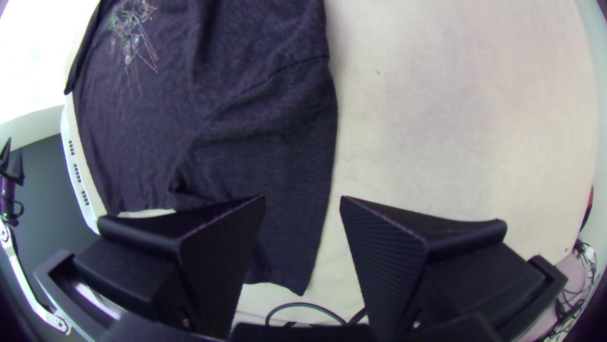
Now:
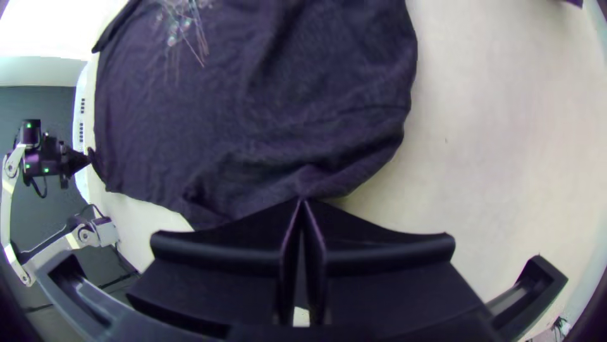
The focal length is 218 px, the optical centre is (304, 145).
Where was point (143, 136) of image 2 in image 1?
[127, 151]
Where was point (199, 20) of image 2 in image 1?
[145, 34]
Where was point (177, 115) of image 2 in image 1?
[148, 121]
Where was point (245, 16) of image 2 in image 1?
[179, 18]
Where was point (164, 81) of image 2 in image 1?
[130, 96]
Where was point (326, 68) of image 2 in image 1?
[249, 40]
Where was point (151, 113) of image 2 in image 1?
[128, 128]
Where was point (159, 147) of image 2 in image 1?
[141, 155]
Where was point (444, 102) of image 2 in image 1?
[365, 36]
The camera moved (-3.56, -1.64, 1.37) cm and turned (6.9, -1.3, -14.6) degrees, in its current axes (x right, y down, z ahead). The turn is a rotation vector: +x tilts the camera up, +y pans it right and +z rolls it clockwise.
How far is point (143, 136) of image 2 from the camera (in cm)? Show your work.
In image 1: (127, 151)
Lens distortion: too large to triangulate
Estimated depth ≈ 25.2 cm
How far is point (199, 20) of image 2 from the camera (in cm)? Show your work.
In image 1: (145, 34)
Lens distortion: too large to triangulate
Estimated depth ≈ 20.2 cm
